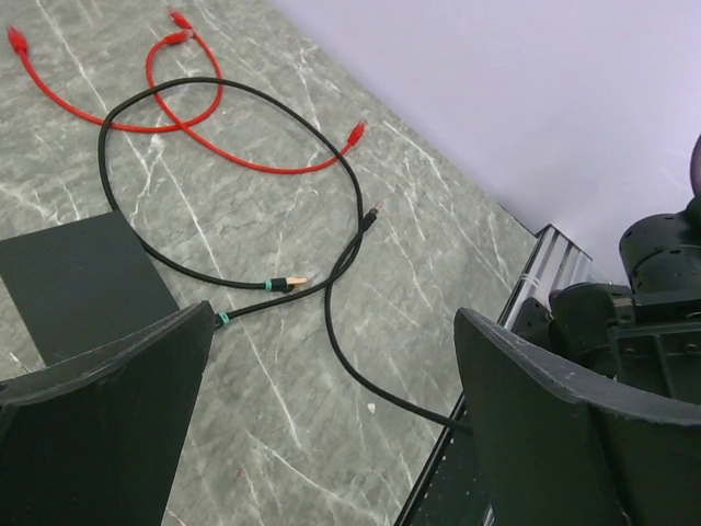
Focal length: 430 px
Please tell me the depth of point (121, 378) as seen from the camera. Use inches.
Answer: Approximately 3.6 inches.
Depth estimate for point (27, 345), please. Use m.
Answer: The camera is 0.319 meters from point (27, 345).
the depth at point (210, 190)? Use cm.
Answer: It's 46.5 centimeters away.
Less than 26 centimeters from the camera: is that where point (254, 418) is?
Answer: no
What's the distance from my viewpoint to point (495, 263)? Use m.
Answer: The camera is 0.607 meters from point (495, 263).
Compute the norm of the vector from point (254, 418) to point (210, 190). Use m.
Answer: About 0.245 meters, straight-line.
